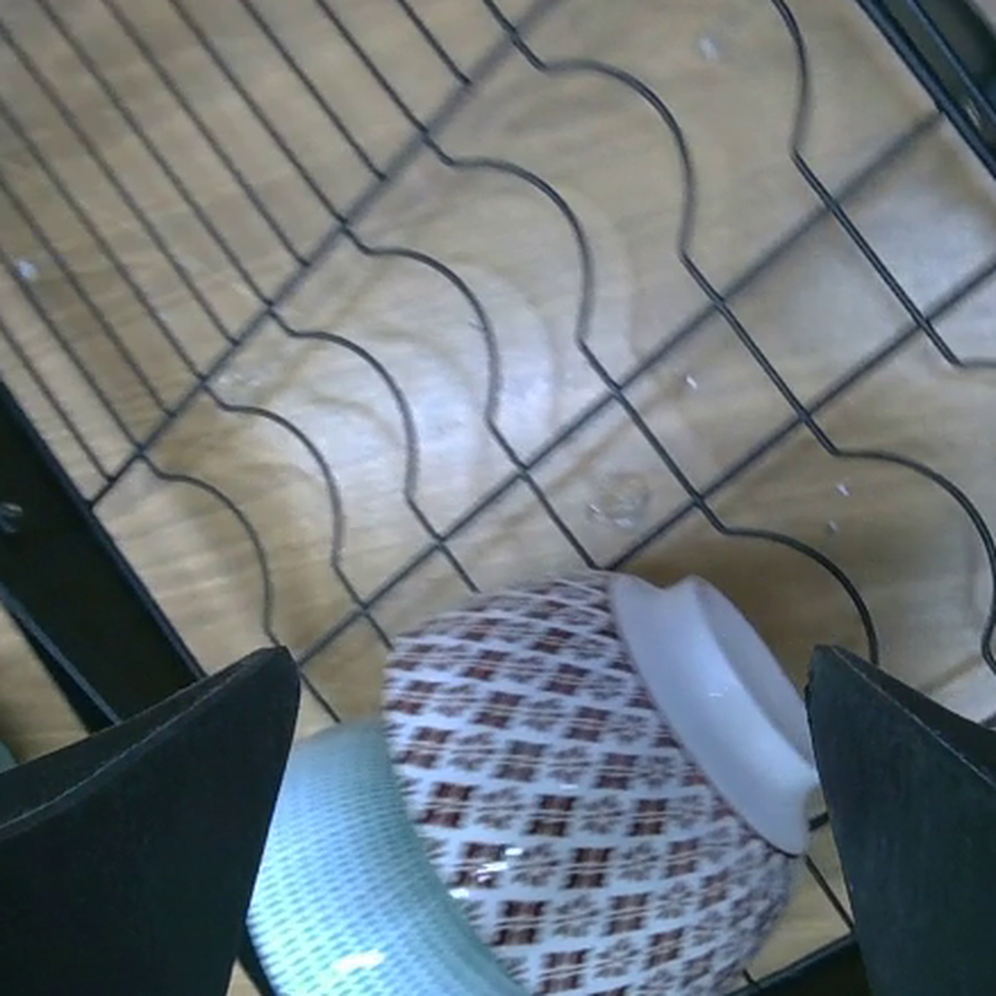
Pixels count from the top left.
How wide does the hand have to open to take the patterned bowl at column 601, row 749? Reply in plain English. About 84 mm across.
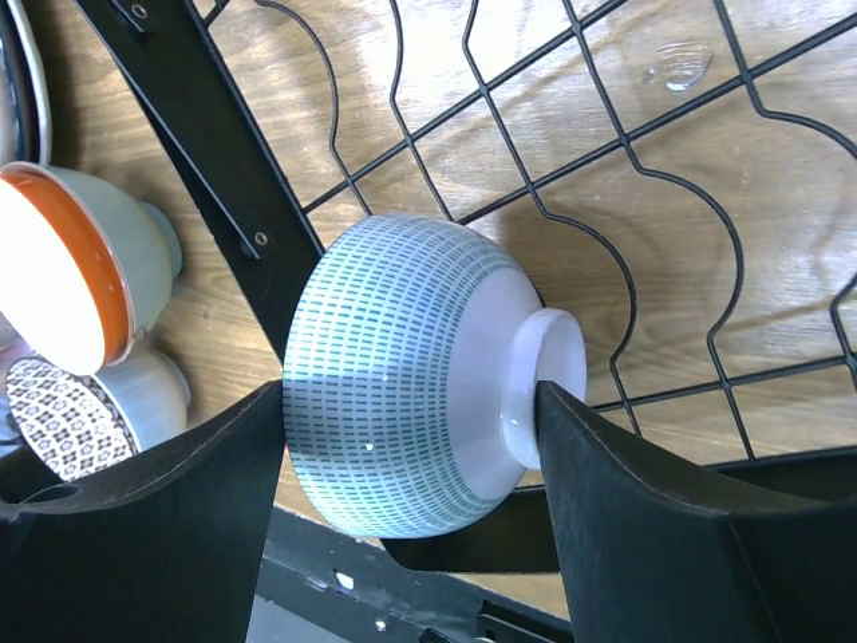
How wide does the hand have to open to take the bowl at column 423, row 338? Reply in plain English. About 91 mm across.
